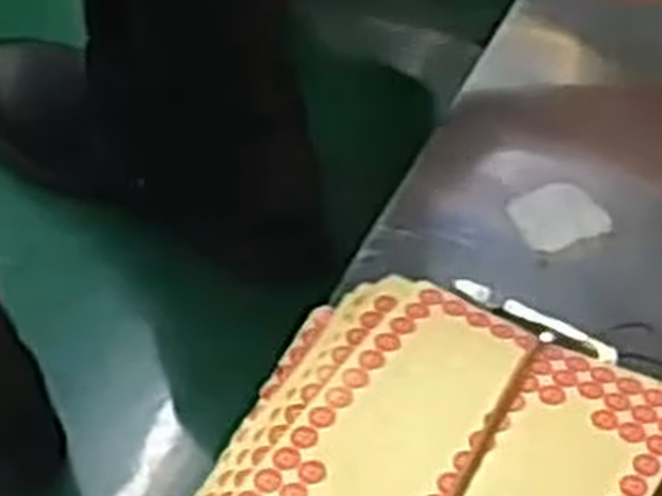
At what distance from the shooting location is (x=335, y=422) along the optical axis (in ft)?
1.917

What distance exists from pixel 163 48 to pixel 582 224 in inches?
9.54

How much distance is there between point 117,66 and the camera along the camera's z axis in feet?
2.166

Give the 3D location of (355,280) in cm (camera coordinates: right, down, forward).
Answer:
(1.4, 1.8, 69.9)

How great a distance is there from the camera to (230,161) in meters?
0.632

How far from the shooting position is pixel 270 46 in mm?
607

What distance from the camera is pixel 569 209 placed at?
0.706 meters

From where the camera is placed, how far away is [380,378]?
600mm

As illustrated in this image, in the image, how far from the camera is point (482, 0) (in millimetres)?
845

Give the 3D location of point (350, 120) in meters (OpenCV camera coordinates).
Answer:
(0.015, -0.092, 0.927)

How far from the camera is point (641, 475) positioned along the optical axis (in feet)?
1.820

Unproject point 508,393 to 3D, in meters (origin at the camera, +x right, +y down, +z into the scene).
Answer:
(0.084, 0.069, 0.592)

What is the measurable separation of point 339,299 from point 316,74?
297 mm

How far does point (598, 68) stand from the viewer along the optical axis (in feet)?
5.046
